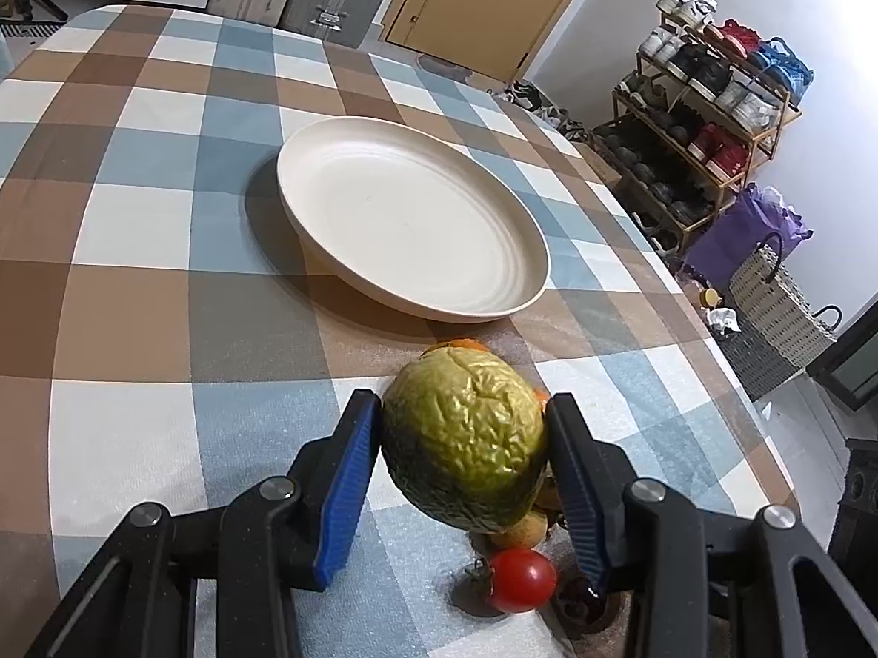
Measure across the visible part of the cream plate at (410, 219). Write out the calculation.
Real span ≈ 22.3 cm
Edges: (279, 155), (543, 287)
Apparent span = sqrt((543 - 279)^2 + (287 - 155)^2) = 295 px
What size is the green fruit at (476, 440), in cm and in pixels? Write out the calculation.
Real span ≈ 4.2 cm
Edges: (382, 440), (544, 440)
Apparent span = 544 - 382 = 162 px
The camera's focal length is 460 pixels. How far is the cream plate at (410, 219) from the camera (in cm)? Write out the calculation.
Distance from the camera = focal length * real span / apparent span = 460 * 22.3 / 295 = 34.8 cm
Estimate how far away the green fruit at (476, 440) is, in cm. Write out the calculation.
Distance from the camera = focal length * real span / apparent span = 460 * 4.2 / 162 = 11.9 cm
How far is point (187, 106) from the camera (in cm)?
32.9
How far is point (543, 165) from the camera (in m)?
0.62
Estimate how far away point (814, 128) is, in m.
1.48
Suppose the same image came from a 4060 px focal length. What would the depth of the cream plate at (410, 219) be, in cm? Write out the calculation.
Distance from the camera = focal length * real span / apparent span = 4060 * 22.3 / 295 = 306.9 cm
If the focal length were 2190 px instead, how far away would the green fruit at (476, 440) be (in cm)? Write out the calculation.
Distance from the camera = focal length * real span / apparent span = 2190 * 4.2 / 162 = 56.8 cm
